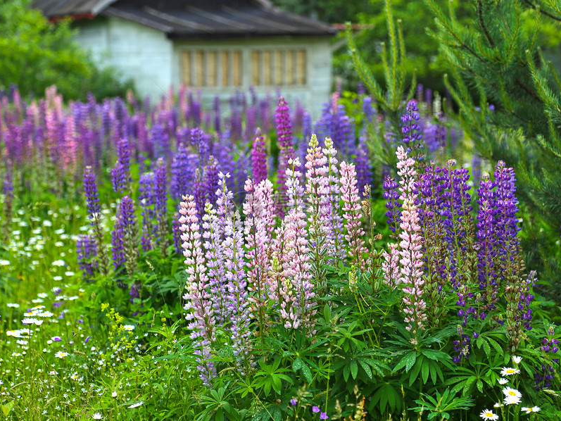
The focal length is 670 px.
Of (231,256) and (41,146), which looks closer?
(231,256)

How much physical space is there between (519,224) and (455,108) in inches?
714

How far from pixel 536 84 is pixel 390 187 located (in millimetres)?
1528

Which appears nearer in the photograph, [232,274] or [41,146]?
[232,274]

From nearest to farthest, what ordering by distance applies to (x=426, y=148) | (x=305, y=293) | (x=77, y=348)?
(x=305, y=293)
(x=77, y=348)
(x=426, y=148)

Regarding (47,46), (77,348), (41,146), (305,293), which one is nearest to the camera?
(305,293)

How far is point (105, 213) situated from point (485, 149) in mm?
4369

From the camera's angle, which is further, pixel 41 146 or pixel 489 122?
pixel 41 146

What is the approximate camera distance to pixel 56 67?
19.2 meters

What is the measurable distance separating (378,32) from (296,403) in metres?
24.7

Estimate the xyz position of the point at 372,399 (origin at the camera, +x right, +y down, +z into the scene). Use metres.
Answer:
(0.46, 0.95, 3.36)

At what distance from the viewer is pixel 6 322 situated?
5.69 m

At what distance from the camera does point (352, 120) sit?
7.66 metres

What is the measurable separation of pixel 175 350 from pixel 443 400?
149 cm

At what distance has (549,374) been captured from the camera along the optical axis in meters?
3.59

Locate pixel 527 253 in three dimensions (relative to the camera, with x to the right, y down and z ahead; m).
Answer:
(1.80, 0.32, 4.89)

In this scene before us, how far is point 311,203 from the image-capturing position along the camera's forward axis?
12.0 ft

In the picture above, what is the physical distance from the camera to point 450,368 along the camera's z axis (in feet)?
10.8

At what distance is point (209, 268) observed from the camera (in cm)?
388

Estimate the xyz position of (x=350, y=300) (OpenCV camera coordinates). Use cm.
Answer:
(37, 49, 361)

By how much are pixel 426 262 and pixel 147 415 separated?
70.5 inches

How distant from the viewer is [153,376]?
3.95 metres

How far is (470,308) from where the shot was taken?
349 centimetres
